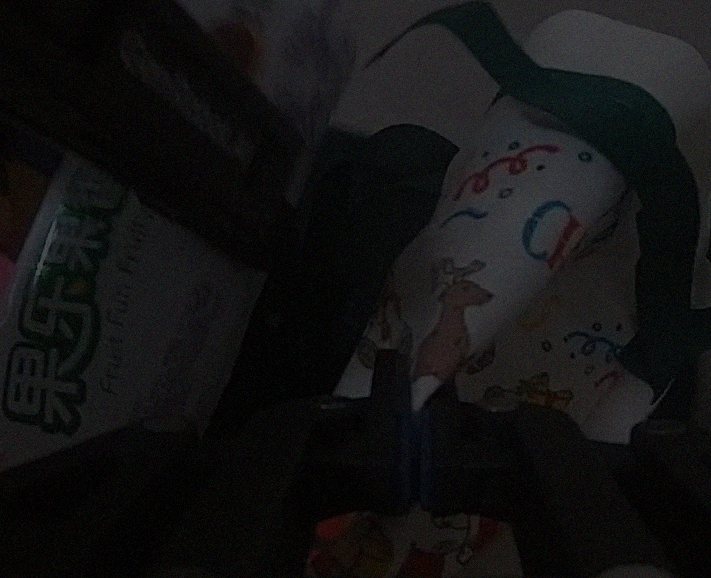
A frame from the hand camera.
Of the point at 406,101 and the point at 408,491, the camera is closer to the point at 408,491.
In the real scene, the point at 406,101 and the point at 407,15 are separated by 6.5 centimeters, point to point.
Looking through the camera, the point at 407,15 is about 44.6 centimeters away.
